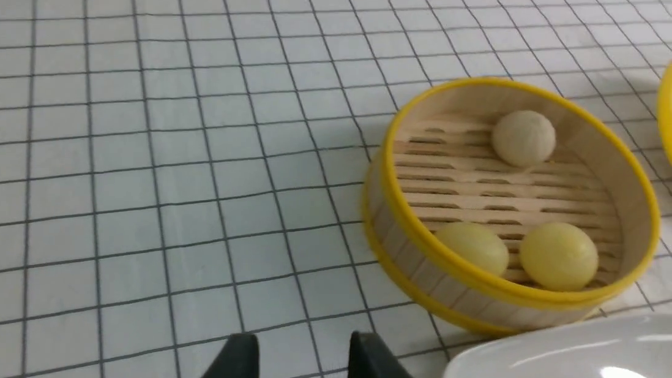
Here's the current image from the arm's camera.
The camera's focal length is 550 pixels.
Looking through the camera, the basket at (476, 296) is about 39.0 cm away.
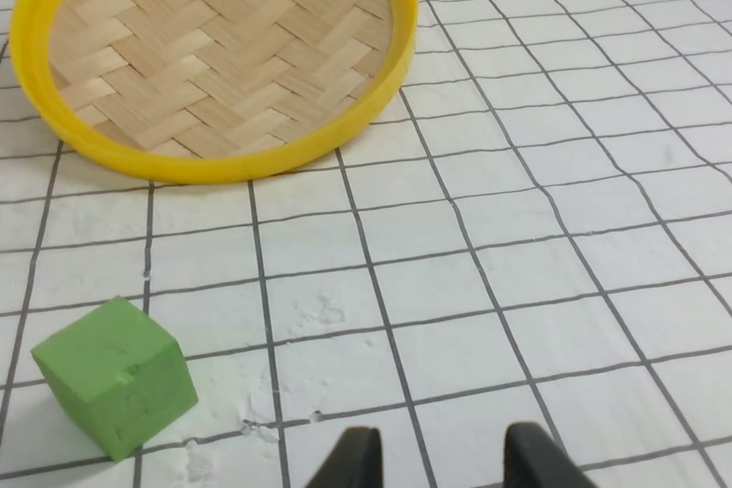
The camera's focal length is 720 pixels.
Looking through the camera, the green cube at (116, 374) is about 22.8 cm away.
